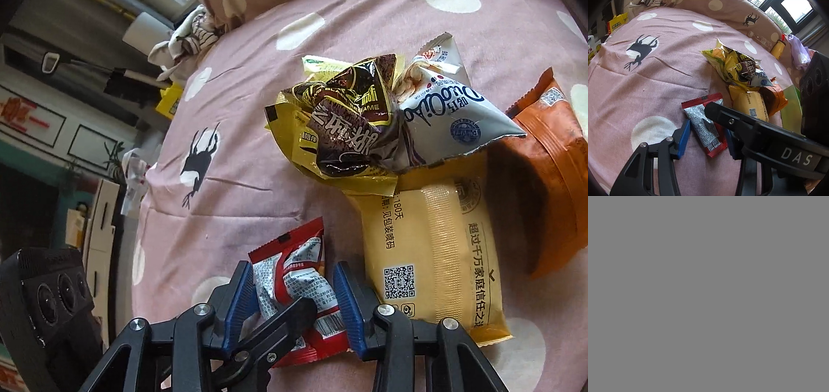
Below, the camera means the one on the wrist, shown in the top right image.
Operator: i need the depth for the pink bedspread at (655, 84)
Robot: The depth is 121 millimetres.
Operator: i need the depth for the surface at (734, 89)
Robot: The depth is 156 millimetres.
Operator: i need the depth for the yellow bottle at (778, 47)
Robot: The depth is 397 millimetres.
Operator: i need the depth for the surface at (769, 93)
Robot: The depth is 175 millimetres.
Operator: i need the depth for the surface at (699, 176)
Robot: The depth is 94 millimetres.
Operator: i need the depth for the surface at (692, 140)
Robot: The depth is 114 millimetres.
